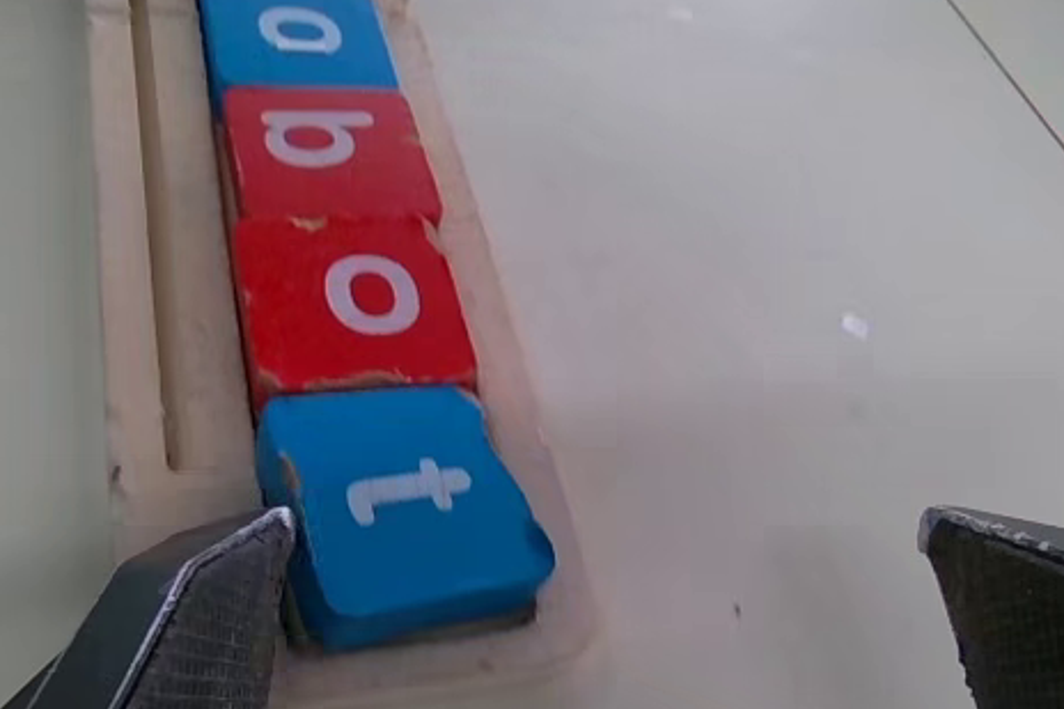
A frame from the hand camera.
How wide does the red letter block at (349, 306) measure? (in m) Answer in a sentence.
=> The width of the red letter block at (349, 306) is 0.030 metres.
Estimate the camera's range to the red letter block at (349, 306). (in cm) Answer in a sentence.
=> The distance between the lens and the red letter block at (349, 306) is 12.3 centimetres.
